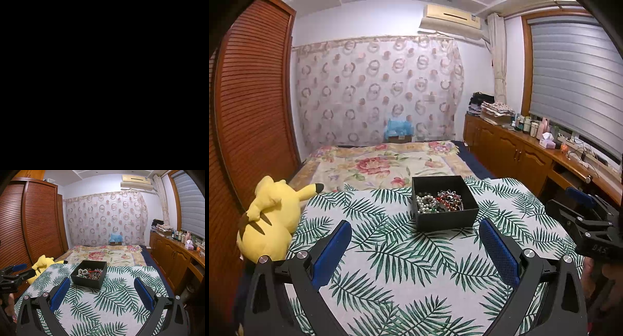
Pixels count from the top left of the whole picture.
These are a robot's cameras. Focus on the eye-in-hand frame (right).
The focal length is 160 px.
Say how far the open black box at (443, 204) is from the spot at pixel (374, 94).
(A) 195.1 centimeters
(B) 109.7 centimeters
A
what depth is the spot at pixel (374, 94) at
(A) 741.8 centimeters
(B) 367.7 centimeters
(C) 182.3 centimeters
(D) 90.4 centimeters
C
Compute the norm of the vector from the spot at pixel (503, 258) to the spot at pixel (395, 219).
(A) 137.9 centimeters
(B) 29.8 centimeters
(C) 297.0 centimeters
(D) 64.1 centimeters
B
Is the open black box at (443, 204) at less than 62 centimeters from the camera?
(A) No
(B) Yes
B
